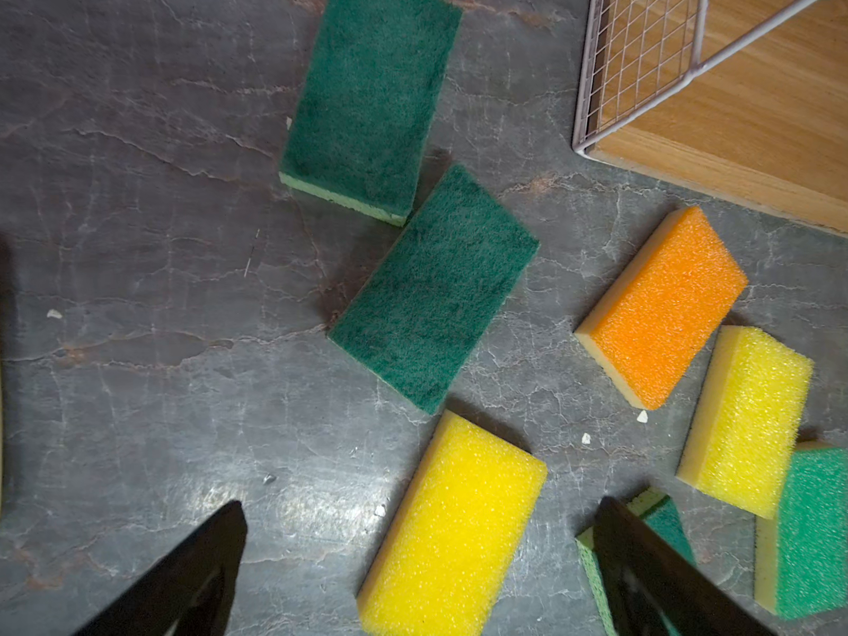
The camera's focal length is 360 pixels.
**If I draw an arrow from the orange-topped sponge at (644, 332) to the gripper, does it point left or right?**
Left.

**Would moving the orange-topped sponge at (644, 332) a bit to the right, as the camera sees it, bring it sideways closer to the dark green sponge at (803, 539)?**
Yes.

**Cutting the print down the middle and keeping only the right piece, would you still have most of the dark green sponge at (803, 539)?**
Yes.

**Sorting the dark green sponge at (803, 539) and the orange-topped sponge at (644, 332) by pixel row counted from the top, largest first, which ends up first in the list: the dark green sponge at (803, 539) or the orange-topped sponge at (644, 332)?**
The dark green sponge.

